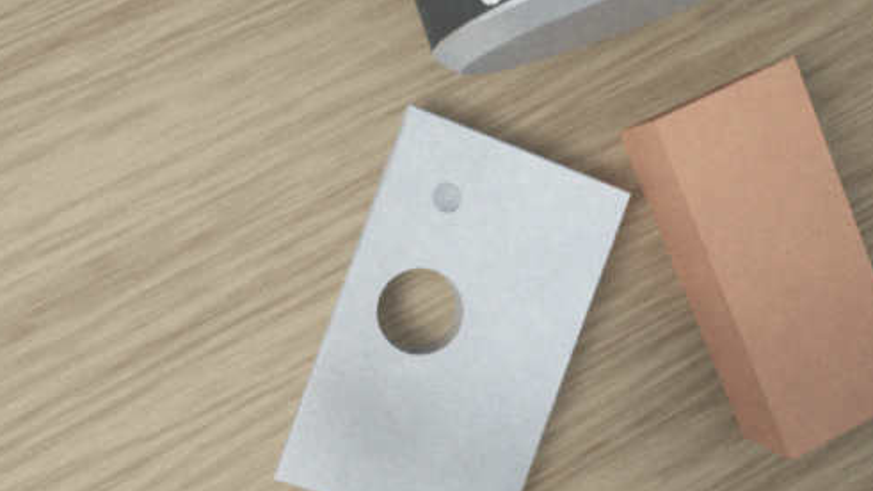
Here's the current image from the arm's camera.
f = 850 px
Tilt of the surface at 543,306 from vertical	90 degrees
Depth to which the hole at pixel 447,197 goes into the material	0.5 cm
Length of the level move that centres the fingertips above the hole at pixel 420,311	3.8 cm
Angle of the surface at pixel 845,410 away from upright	90 degrees
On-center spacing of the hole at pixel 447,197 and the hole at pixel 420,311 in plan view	2.6 cm
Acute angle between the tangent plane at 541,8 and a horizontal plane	58 degrees
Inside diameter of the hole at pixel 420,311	1.9 cm
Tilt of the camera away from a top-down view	8 degrees
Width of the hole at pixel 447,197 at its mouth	0.7 cm
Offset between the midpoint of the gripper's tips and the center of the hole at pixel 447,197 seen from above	6.3 cm
